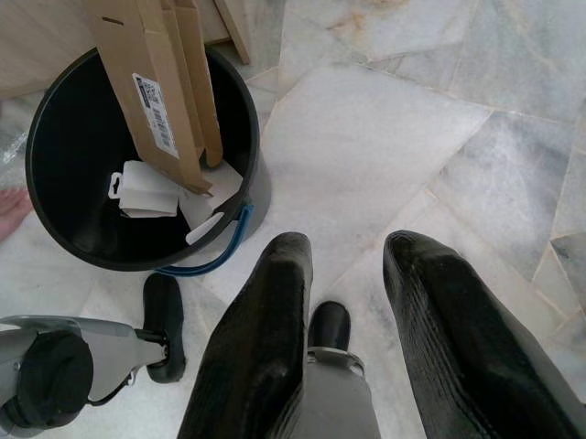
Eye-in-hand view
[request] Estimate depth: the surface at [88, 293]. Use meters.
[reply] 0.701 m.
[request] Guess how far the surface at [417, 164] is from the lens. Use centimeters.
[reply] It's roughly 65.4 cm from the lens.
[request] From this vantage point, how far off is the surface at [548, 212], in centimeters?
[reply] About 63.0 cm from the camera.
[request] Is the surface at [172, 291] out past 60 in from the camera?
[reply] no
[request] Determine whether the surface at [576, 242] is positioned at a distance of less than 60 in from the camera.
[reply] yes
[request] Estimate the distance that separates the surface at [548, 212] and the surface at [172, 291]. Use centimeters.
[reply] Roughly 65.6 cm in a straight line.
